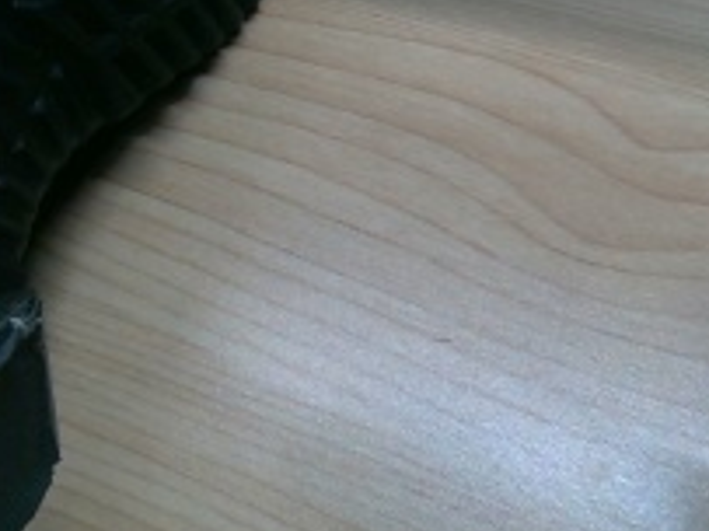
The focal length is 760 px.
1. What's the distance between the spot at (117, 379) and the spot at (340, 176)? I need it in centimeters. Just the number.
6.0
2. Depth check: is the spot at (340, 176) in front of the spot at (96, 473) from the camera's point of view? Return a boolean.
false
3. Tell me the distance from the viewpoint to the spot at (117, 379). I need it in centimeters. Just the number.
14.3
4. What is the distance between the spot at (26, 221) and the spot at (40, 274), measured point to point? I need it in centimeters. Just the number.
2.0
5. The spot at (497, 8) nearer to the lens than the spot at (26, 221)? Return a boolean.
false
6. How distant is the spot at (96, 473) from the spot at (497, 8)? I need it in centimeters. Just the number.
13.1
